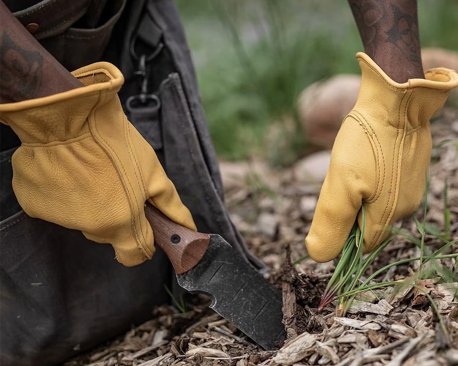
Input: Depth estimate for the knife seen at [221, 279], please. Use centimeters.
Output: about 80.6 centimeters
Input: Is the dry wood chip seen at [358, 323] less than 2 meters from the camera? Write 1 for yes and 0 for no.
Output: 1
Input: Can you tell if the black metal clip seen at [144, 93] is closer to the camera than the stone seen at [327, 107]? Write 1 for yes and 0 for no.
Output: 1
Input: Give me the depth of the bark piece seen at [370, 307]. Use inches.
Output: about 30.0 inches
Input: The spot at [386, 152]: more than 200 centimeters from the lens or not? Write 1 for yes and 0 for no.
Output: 0
